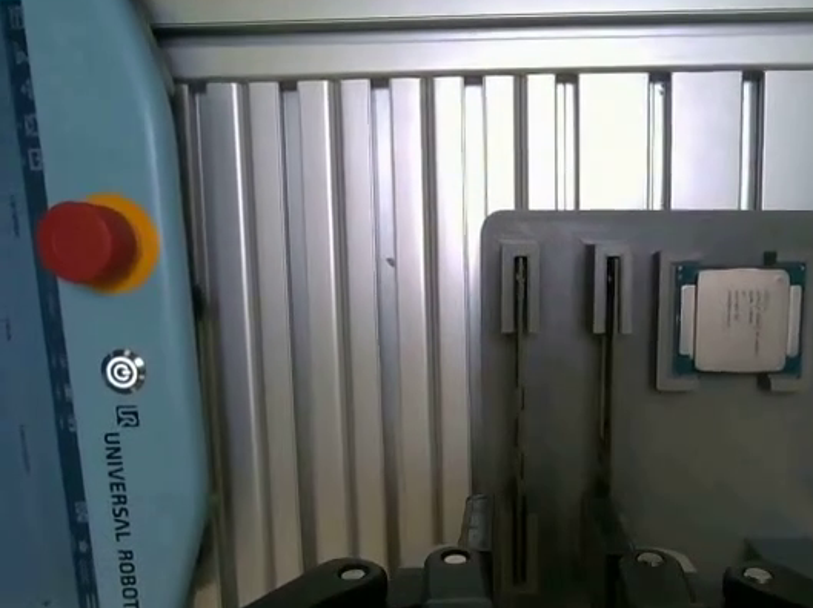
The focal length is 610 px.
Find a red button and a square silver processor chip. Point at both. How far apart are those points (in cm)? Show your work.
Red button: pixel (86, 240), depth ≈ 20.8 cm
Square silver processor chip: pixel (743, 324), depth ≈ 24.5 cm
Difference in the image plane ≈ 24.5 cm
Depth difference = 24.5 - 20.8 = 3.7 cm
Total distance = √(difference in the image plane² + depth difference²) = √(24.5² + 3.7²) = 24.8 cm
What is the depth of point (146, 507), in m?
0.240
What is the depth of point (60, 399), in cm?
24.0
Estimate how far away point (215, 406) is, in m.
0.276
